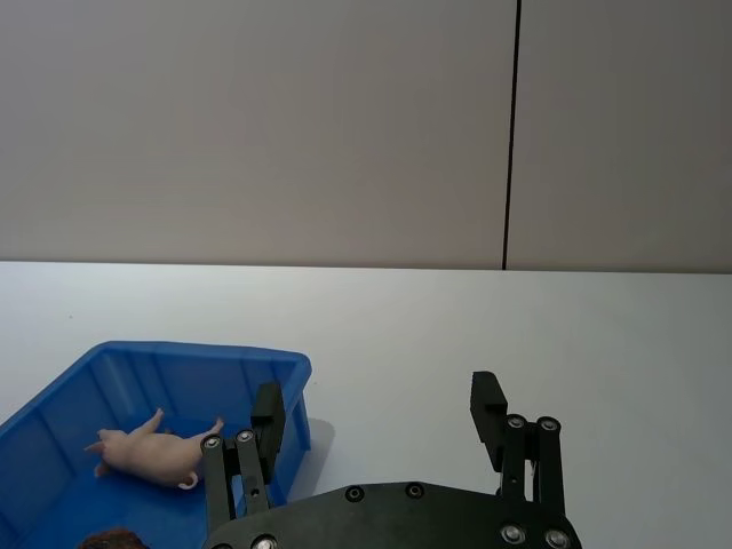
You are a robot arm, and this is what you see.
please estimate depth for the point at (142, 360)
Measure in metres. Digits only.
0.345

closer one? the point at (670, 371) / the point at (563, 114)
point at (670, 371)

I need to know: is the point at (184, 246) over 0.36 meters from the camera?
Yes

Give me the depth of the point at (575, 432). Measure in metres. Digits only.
0.326

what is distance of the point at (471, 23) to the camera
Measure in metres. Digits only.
0.436

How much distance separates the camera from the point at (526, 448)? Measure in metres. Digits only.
0.146

